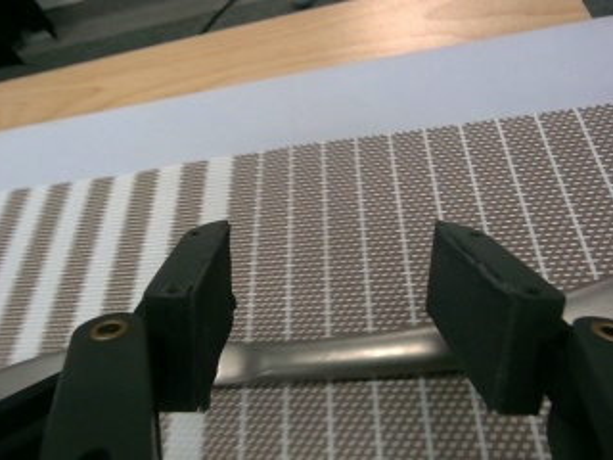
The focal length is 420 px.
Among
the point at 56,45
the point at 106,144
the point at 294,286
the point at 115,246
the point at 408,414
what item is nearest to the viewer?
the point at 408,414

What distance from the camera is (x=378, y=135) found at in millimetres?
164

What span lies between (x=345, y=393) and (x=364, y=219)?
0.191 ft

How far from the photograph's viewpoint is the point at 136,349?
0.063 metres

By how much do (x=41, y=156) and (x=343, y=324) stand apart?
177 mm

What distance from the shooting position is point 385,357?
0.116 metres

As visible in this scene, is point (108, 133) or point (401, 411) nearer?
point (401, 411)

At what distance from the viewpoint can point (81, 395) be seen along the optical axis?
0.054 meters

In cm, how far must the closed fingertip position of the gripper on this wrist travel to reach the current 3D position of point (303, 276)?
3.0

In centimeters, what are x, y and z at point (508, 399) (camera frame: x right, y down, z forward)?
(3.4, 2.9, 7.1)

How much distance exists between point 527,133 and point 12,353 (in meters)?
0.204

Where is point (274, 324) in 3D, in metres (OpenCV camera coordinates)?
(-0.010, 0.030, 0.133)

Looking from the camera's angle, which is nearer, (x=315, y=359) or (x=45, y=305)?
(x=315, y=359)

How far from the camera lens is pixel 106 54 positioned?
145.5 centimetres

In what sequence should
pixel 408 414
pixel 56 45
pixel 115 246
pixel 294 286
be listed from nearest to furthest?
1. pixel 408 414
2. pixel 294 286
3. pixel 115 246
4. pixel 56 45

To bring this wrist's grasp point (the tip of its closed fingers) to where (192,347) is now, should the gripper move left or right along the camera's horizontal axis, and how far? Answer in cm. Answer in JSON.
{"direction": "left", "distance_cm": 2.5}

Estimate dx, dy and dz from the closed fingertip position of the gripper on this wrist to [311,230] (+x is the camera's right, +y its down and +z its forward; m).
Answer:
(-0.004, -0.006, 0.036)

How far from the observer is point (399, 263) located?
136 millimetres

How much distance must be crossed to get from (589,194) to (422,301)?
0.211 ft

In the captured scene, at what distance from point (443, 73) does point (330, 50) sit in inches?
2.97

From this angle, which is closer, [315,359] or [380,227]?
[315,359]

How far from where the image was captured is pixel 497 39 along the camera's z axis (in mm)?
177

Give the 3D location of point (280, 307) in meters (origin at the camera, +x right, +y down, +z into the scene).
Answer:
(-0.008, 0.025, 0.136)

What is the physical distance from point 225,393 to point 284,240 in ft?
0.178

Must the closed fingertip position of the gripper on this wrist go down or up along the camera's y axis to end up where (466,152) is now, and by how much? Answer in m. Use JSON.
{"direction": "up", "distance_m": 0.034}

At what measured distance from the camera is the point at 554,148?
0.145 m

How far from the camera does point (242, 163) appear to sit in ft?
0.563
